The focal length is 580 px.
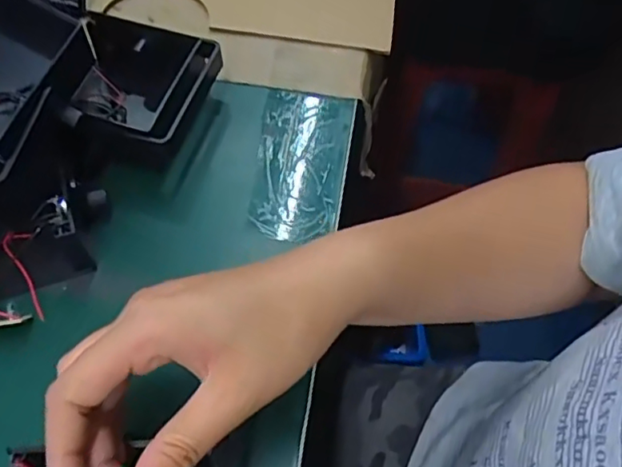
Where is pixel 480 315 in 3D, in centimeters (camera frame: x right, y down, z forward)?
(9.7, 4.7, 33.2)

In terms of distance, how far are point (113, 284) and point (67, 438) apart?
13.2 centimetres

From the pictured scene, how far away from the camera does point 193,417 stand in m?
0.215

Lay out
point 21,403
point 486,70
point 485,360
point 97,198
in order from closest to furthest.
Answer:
1. point 21,403
2. point 97,198
3. point 485,360
4. point 486,70

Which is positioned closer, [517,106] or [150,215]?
[150,215]

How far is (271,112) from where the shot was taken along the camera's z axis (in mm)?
394

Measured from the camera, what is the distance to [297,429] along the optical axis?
29.0 centimetres

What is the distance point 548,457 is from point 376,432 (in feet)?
0.643

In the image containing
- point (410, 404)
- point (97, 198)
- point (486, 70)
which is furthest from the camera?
point (486, 70)

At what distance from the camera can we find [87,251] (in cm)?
33.2

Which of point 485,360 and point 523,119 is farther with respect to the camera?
point 523,119

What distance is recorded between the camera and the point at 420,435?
1.426ft

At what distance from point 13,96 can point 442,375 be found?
1.188 feet

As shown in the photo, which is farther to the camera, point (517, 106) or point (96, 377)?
point (517, 106)

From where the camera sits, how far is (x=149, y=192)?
36.5 centimetres

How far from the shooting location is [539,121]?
3.590 ft

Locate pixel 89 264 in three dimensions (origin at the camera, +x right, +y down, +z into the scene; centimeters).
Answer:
(-12.6, 1.8, 32.8)

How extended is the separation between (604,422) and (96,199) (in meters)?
0.284

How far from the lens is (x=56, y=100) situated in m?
0.310

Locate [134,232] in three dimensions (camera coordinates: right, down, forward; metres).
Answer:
(-0.106, -0.001, 0.347)

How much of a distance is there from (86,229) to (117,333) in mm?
148

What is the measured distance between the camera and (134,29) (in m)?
0.379

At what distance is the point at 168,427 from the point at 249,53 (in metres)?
0.284
